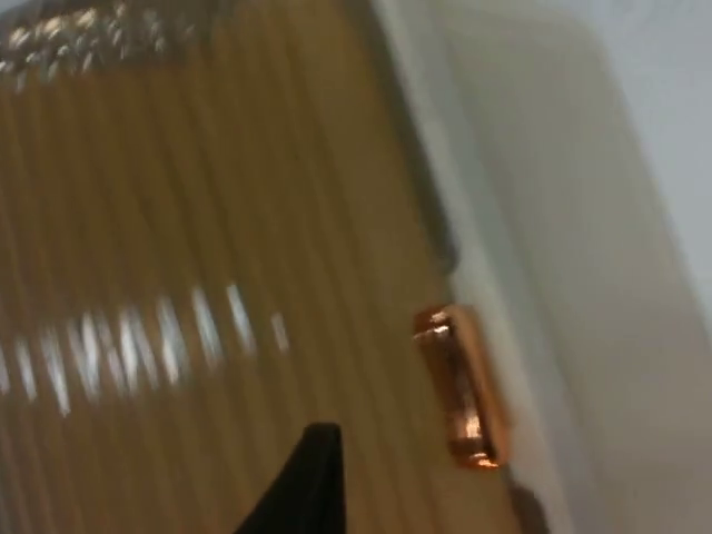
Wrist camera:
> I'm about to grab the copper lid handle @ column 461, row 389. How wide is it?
About 1.5 cm
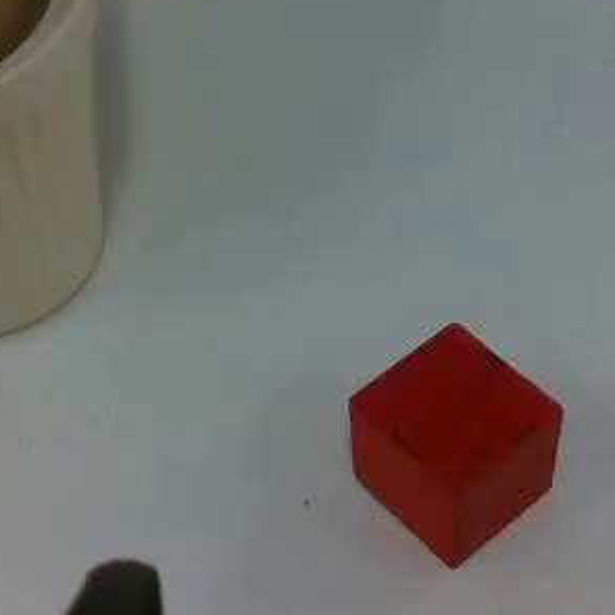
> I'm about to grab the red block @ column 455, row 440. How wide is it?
About 6.7 cm
